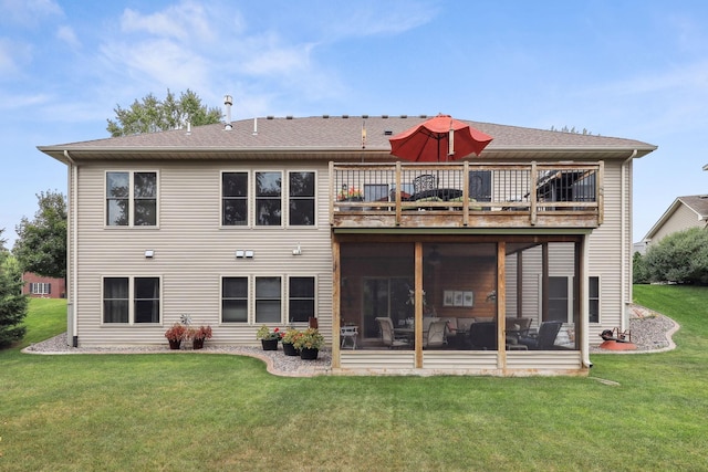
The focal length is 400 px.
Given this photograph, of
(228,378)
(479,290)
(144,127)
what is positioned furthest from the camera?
(144,127)

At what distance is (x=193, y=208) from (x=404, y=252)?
226 inches

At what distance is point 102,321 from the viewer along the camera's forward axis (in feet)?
33.7

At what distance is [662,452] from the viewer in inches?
172

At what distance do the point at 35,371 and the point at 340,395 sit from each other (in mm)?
6275

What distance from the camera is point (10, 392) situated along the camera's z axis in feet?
21.5

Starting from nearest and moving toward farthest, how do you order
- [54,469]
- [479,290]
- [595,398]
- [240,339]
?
[54,469] < [595,398] < [479,290] < [240,339]

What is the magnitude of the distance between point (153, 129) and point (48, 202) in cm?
996

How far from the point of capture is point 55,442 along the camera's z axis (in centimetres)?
464

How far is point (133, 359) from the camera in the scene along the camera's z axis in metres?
8.93

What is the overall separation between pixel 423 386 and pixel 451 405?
0.92m

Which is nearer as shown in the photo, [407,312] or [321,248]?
[407,312]

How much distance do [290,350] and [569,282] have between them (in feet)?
21.4

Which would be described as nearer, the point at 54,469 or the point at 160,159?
the point at 54,469

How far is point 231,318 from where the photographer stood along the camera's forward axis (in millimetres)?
10297

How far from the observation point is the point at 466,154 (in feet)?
26.8

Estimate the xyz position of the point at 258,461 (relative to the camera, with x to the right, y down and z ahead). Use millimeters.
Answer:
(-1002, 2364, 4184)

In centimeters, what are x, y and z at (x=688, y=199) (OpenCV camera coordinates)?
(1889, -206, 2255)

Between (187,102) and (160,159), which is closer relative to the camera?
(160,159)

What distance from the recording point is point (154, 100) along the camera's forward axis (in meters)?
24.3

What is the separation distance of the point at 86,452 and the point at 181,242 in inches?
256

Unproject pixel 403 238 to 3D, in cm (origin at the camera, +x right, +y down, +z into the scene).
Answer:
(92, 4, 745)

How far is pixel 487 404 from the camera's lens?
5.79 meters
